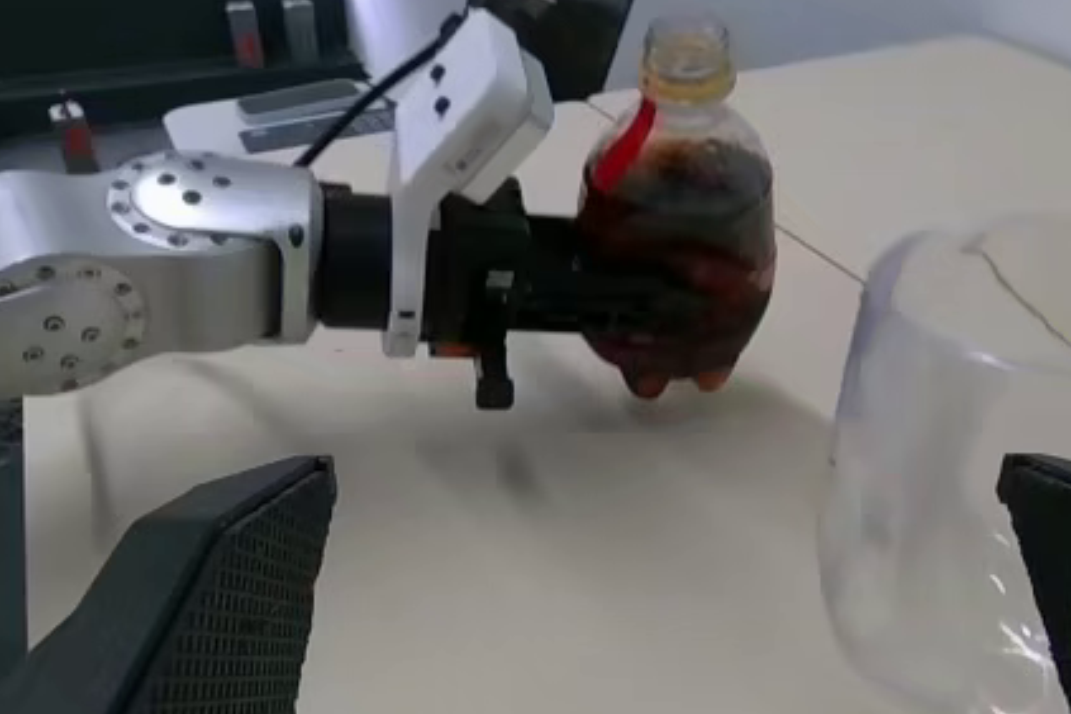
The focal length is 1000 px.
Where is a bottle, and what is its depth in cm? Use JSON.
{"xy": [682, 175], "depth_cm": 34.5}
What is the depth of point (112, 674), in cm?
6.1
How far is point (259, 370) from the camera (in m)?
0.449
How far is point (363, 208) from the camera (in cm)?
34.1
